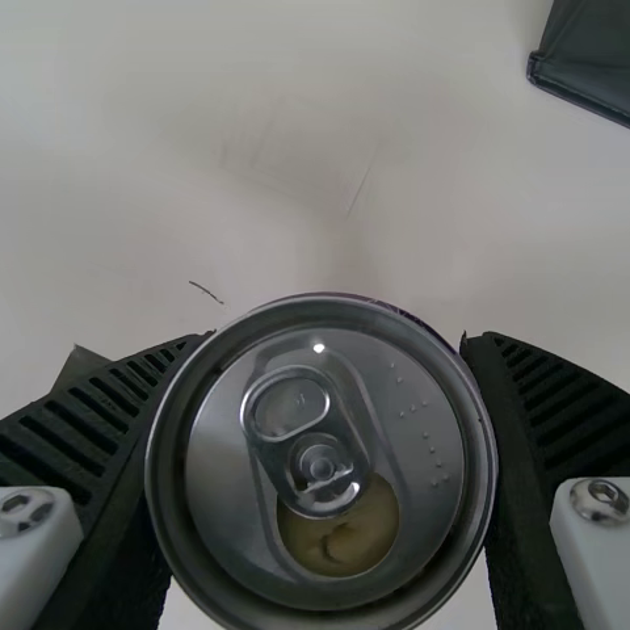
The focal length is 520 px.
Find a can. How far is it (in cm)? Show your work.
Pixel: (320, 462)
Edge pixels: (146, 462), (496, 462)
Size in the image = 496 − 146 = 350 px
Real size ≈ 5.5 cm
Depth = focal length × real size ÷ size in the image = 520 × 5.5 ÷ 350 = 8.2 cm
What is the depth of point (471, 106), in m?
0.295
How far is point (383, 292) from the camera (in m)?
0.283
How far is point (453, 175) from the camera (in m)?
0.291
